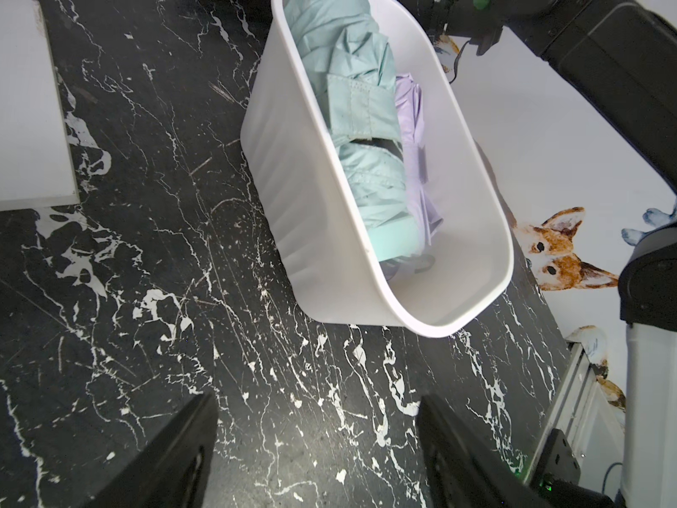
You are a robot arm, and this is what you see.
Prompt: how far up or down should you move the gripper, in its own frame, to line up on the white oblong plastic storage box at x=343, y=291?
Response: 0.9 inches down

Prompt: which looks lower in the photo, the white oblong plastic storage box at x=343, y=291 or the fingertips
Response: The fingertips

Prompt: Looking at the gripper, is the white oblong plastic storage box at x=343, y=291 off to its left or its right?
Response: Right

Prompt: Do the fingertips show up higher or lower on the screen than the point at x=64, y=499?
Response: Higher

